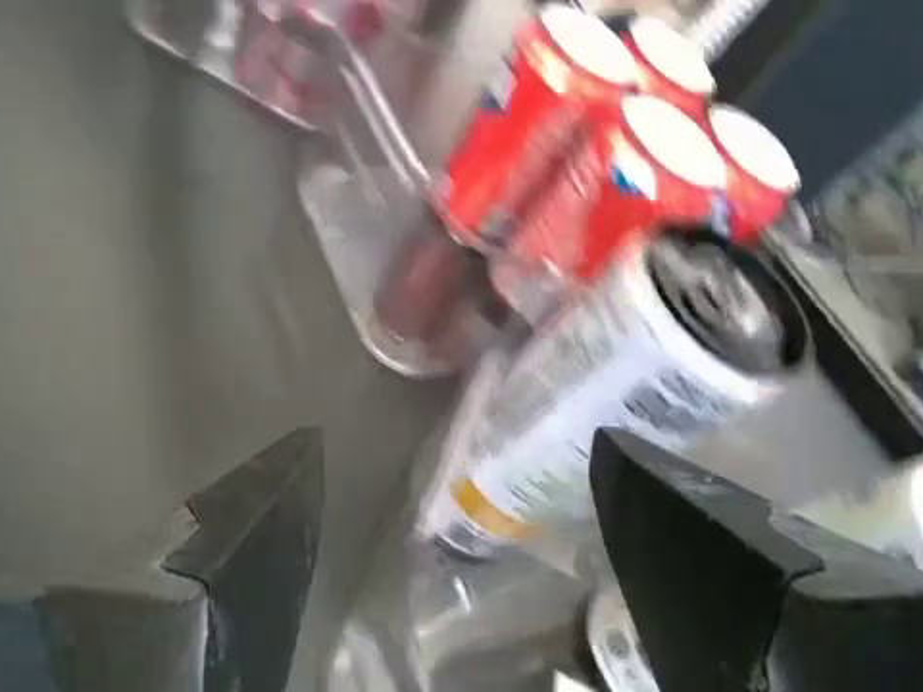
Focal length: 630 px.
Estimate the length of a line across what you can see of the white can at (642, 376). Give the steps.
Actual span ≈ 14.7 cm
Edge pixels: (460, 548), (763, 264)
Apparent span = √((763 - 460)² + (548 - 264)²) = 415 px
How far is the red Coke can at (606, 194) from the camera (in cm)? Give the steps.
Actual span ≈ 11.8 cm
Edge pixels: (497, 260), (706, 134)
Apparent span = √((706 - 497)² + (260 - 134)²) = 244 px
Depth = focal length · actual span / apparent span = 630 · 11.8 / 244 = 30.5 cm
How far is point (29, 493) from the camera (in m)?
0.223
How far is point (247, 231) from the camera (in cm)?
33.1
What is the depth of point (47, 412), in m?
0.241
